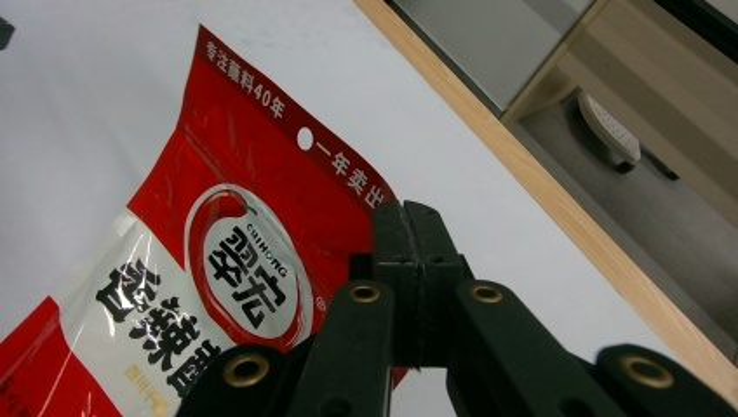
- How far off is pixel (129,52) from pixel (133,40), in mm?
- Approx. 17mm.
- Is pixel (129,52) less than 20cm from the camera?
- No.
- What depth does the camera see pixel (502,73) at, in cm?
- Approx. 144.2cm.
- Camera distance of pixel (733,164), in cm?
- Approx. 104.8cm.
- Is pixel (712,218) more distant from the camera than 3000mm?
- No.
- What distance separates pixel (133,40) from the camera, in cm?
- Approx. 34.1cm.
